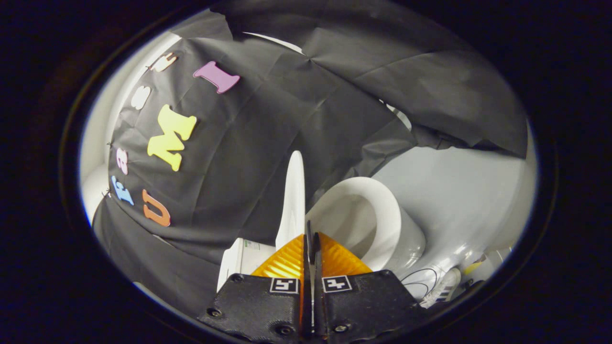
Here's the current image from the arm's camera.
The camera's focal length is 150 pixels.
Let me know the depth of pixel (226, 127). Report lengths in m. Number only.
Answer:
0.797
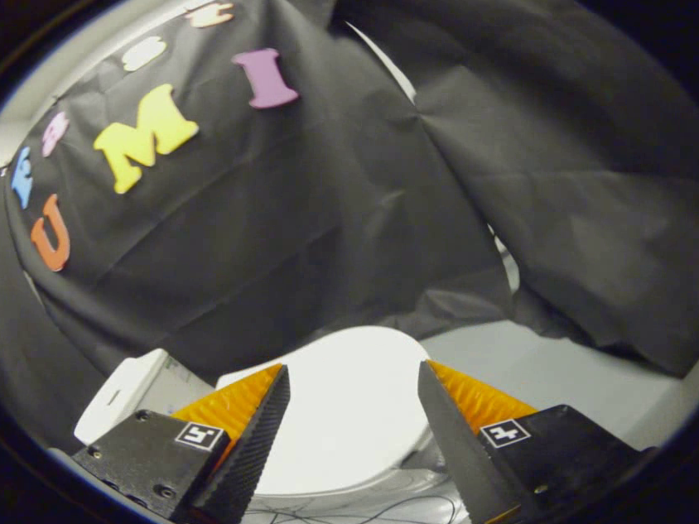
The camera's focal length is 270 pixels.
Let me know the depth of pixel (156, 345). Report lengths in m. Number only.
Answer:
0.975
